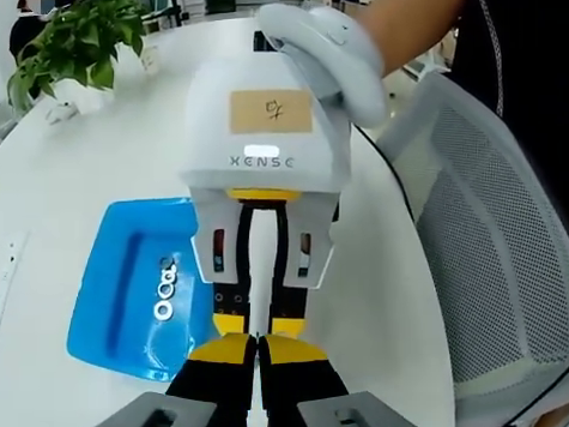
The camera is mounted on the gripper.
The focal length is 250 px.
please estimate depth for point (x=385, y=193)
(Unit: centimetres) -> 32.1
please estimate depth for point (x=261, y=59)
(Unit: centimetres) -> 7.7
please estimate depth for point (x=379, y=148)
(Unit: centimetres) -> 39.4
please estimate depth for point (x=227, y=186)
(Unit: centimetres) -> 8.1
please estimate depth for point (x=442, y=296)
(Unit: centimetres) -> 27.0
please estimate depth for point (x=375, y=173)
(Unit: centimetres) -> 34.6
